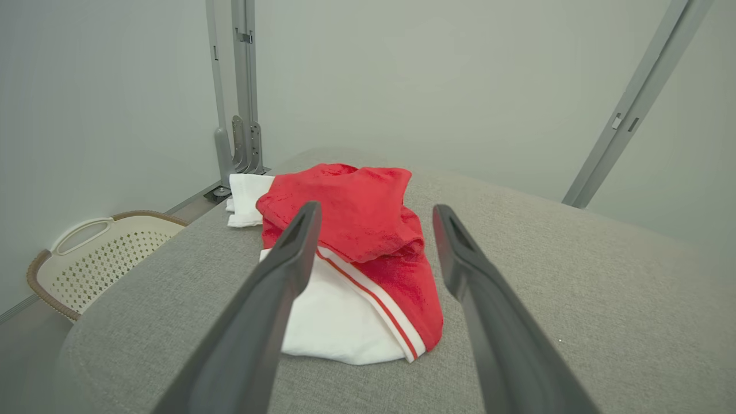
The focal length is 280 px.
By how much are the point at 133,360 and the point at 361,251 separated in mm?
175

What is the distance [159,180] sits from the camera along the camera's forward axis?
62.4 centimetres

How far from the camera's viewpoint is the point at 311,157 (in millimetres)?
489

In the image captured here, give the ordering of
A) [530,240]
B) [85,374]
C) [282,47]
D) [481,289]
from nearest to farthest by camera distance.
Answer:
1. [481,289]
2. [85,374]
3. [530,240]
4. [282,47]

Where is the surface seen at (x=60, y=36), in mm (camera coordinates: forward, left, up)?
(387, 461, 245)

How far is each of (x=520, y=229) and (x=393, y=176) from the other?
0.625 feet

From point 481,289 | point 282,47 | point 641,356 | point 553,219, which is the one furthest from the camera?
point 282,47

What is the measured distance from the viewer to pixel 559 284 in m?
0.271

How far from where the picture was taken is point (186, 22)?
56.3cm

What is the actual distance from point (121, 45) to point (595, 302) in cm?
77.7

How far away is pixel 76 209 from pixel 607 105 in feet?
3.560

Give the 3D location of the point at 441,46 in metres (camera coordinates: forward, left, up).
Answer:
(0.641, -0.173, 0.353)

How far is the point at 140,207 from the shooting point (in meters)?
0.600

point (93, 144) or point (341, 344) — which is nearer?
point (341, 344)

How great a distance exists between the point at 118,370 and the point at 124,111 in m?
0.522

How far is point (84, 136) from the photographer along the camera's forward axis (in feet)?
1.514

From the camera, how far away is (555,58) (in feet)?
1.915

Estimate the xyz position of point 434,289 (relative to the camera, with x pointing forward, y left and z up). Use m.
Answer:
(0.231, -0.056, -0.076)

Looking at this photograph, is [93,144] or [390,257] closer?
[390,257]

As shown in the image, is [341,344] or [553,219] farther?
[553,219]

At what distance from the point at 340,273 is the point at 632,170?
77.9 cm

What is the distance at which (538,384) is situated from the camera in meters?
0.052

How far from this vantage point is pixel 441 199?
14.86 inches
